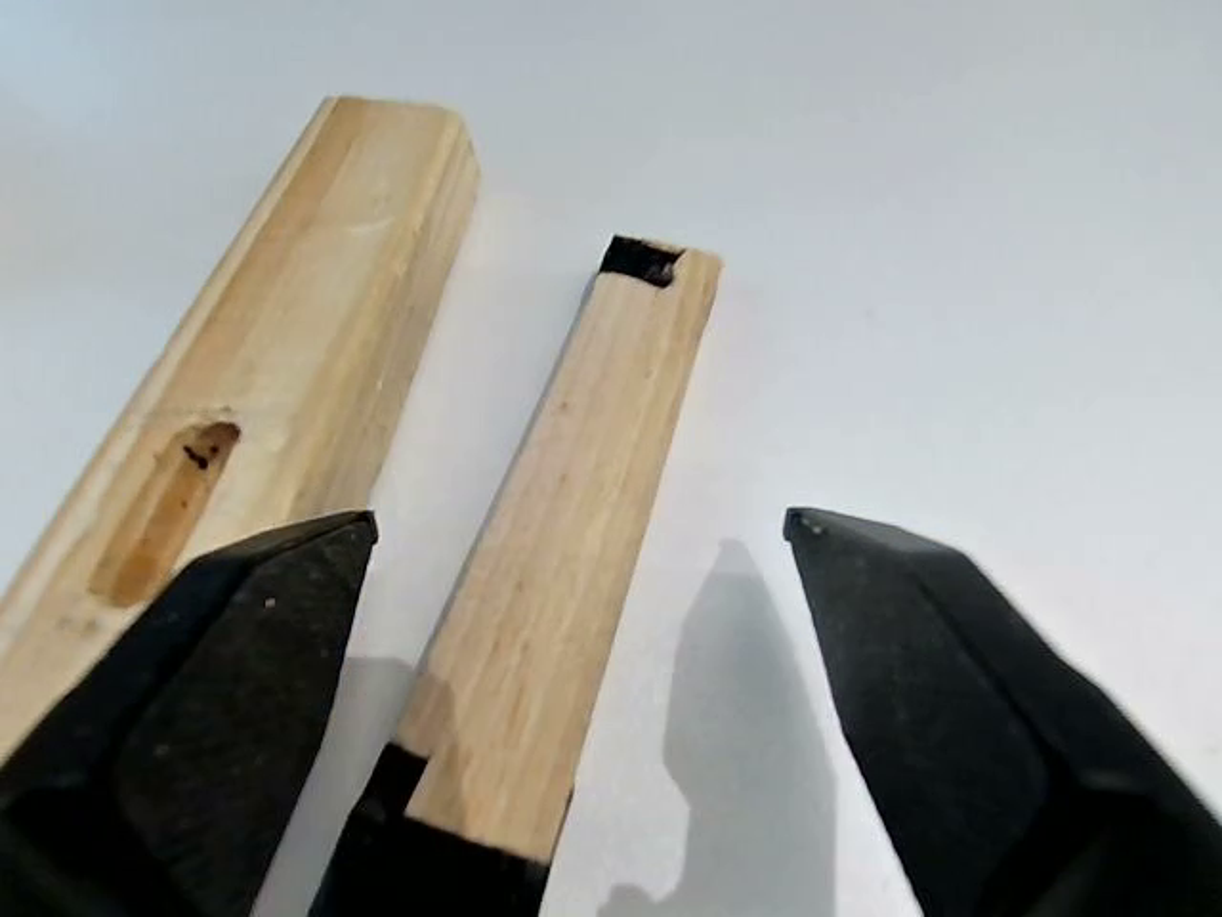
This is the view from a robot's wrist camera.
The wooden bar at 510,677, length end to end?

120 millimeters

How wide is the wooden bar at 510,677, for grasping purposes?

26 millimeters

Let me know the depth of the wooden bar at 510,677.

90 millimeters

